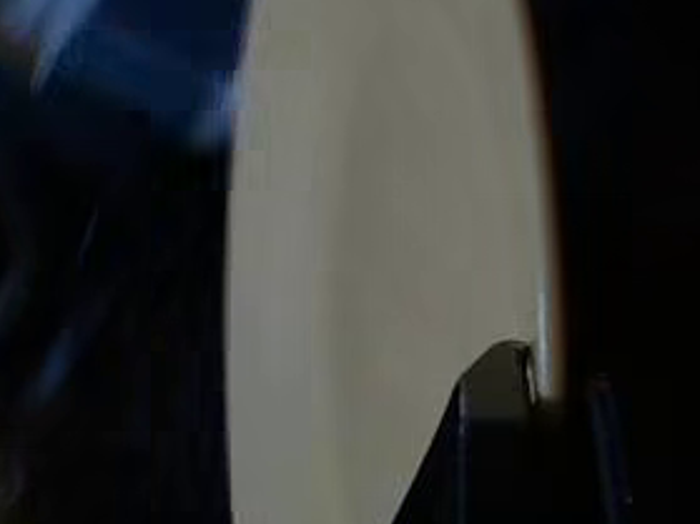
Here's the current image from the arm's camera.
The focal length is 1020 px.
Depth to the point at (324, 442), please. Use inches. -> It's roughly 8.9 inches from the lens.
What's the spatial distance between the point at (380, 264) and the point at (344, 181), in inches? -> Close to 1.1 inches.
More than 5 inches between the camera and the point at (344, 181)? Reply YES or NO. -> YES
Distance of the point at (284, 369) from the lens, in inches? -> The camera is 9.8 inches from the point at (284, 369).
